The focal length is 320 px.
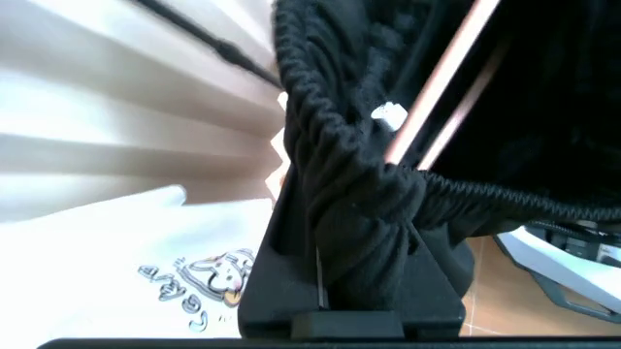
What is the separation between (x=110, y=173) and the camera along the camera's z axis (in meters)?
0.70

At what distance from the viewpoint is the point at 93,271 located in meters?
0.47

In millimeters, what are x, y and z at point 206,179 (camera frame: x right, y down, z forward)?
(-336, 21, 998)

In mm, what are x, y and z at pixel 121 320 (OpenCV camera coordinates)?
(-256, 199, 417)

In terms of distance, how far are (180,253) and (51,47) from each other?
0.43 m

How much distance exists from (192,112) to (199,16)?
259mm

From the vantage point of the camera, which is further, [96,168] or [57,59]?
[96,168]

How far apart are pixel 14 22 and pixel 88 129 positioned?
193 mm

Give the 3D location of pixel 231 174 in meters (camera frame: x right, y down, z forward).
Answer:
(-0.278, 0.003, 1.090)

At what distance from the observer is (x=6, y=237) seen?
1.397ft

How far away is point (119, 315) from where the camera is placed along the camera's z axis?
42.1 cm

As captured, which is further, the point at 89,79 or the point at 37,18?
the point at 89,79

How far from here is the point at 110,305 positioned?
427mm

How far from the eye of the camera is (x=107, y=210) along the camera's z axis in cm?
56.4

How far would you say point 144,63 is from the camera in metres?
0.69

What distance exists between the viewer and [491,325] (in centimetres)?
106.0

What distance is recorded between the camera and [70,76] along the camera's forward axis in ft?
1.92

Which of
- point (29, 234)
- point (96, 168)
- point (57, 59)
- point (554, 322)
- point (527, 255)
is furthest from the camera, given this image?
point (554, 322)

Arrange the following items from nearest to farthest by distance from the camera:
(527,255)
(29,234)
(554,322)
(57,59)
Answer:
(29,234)
(57,59)
(527,255)
(554,322)

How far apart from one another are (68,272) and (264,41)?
0.94 metres

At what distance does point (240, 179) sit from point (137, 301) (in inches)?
28.93

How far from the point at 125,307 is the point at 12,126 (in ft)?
1.11

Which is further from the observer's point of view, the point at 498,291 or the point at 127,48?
the point at 498,291
